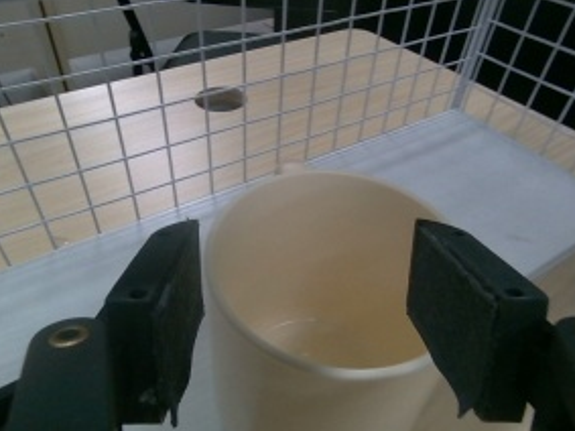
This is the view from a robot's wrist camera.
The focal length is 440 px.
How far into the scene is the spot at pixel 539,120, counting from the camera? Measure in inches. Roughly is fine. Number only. 16
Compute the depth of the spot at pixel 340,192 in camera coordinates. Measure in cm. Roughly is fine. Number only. 17
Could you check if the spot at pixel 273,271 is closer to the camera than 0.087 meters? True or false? False
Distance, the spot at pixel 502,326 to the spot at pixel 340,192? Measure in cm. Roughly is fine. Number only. 11
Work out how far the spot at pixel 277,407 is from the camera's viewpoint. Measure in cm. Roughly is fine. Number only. 13
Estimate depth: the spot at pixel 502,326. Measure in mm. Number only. 71
